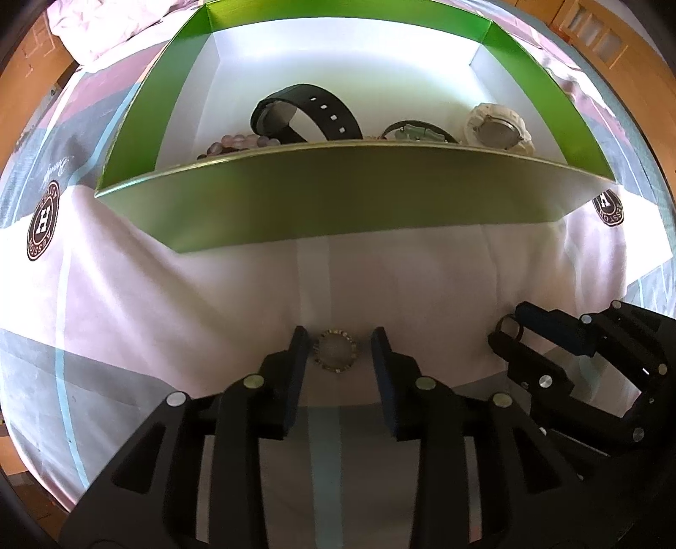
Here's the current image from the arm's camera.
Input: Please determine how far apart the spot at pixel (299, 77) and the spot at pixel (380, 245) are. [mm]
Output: 157 millimetres.
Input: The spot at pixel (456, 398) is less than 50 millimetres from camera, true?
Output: No.
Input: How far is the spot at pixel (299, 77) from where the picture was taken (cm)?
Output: 17 centimetres.
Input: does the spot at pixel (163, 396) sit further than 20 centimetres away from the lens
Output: No.
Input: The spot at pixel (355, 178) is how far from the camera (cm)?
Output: 9 centimetres.
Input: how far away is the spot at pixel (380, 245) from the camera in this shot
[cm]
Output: 14 centimetres.
